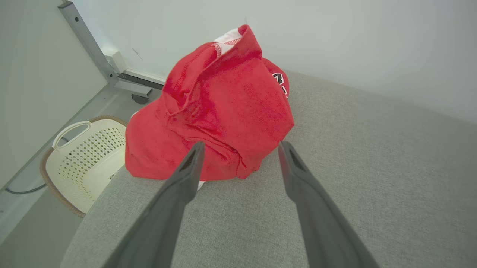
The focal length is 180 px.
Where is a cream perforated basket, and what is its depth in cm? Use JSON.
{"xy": [85, 156], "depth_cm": 63.5}
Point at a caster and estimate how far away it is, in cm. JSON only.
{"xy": [139, 98], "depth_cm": 88.8}
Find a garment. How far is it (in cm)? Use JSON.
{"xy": [223, 112], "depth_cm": 18.8}
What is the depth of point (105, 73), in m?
0.792
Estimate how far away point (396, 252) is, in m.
0.197
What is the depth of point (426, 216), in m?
0.217
